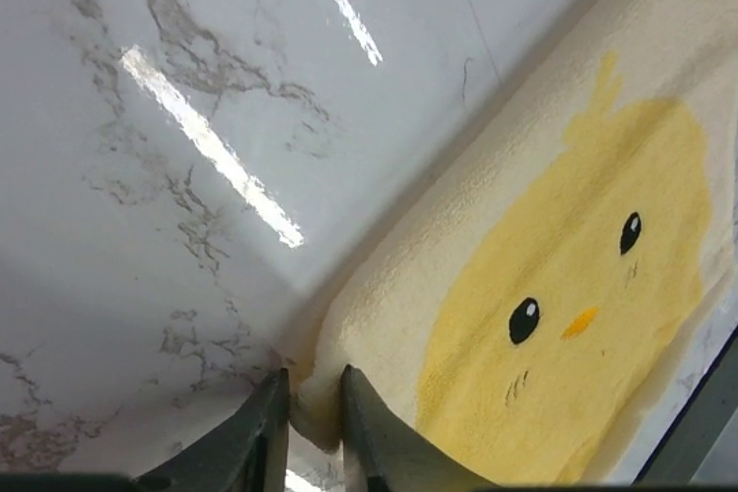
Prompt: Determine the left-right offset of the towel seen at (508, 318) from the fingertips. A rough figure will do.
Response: 7 centimetres right

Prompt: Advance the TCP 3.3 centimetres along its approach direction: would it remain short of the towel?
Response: Yep

